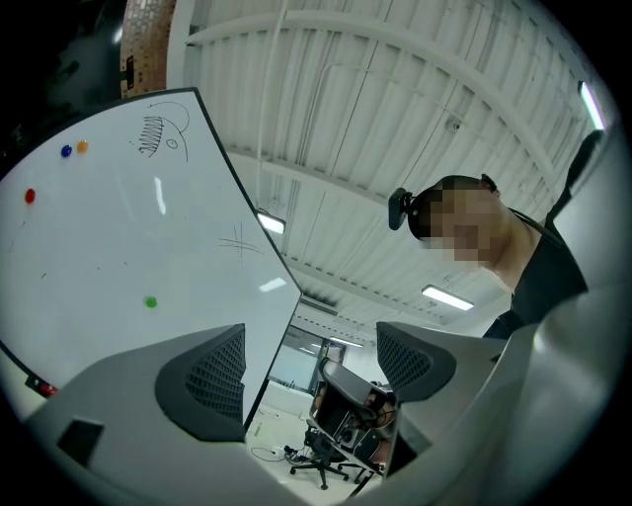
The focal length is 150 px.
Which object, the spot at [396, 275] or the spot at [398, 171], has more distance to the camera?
Farther: the spot at [396, 275]

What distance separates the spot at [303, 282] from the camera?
Roughly 3.14 metres from the viewpoint.

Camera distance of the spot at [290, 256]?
I'd estimate 2.75 metres.

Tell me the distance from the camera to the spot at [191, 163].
It's 0.34 metres away.

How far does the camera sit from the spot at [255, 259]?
About 0.61 metres.

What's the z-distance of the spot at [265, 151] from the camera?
The spot at [265, 151] sits about 1.48 metres away.

